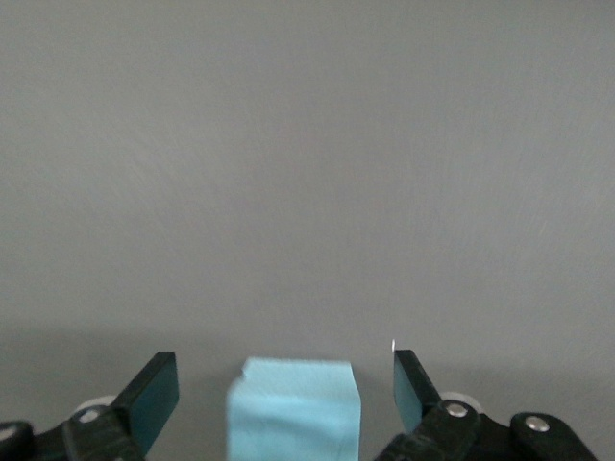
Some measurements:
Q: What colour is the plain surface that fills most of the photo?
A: Grey
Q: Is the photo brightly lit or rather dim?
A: It is rather dim, with soft, muted light across the scene.
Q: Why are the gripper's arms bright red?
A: They aren't red; they're black.
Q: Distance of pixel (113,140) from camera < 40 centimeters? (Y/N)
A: Y
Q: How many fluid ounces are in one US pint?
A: 16 US fluid ounces
